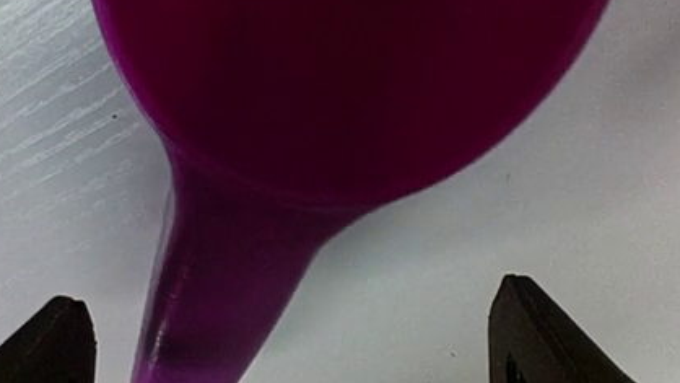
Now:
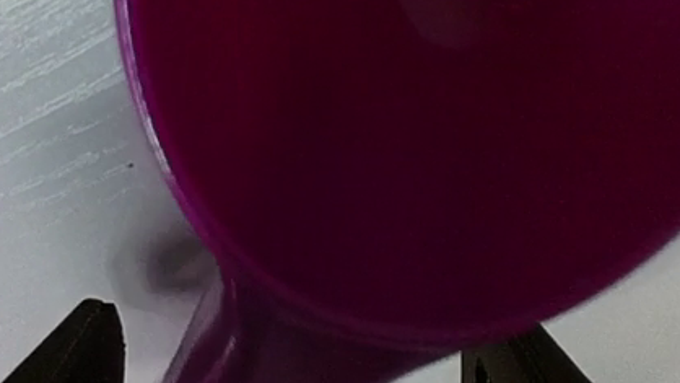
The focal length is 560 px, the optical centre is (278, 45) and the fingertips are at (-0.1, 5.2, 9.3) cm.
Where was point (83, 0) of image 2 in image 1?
out of view
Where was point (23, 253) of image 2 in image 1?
[29, 205]
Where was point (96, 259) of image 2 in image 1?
[94, 208]
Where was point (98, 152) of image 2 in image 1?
[88, 106]
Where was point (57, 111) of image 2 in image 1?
[53, 73]
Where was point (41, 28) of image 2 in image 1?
[38, 5]
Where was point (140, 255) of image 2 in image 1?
[134, 205]
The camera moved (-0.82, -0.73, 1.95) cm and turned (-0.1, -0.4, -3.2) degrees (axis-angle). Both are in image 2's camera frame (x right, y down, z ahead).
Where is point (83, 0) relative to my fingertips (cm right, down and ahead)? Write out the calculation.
Match in image 1: out of view, so can't triangulate
Depth by eye ≈ 7.4 cm
Right of the camera = (x − centre x) × depth ÷ focal length = (83 − 278) × 7.4 ÷ 560 = -2.6 cm
Down from the camera = (y − centre y) × depth ÷ focal length = (0 − 45) × 7.4 ÷ 560 = -0.6 cm
Offset = (right, down, depth) − fingertips = (-2.6, -0.6, 7.4) − (-0.1, 5.2, 9.3) = (-2.5, -5.8, -1.9) cm
Between the fingers? no
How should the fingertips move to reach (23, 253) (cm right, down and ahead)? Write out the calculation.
Match in image 1: (29, 205)
Lens distortion: too large to triangulate
Depth by eye ≈ 9.4 cm
Right of the camera ≈ -4.8 cm
Down from the camera ≈ 3.9 cm
Offset = (right, down, depth) − fingertips = (-4.8, 3.9, 9.4) − (-0.1, 5.2, 9.3) = (-4.7, -1.3, 0.1) cm
Between the fingers? maybe
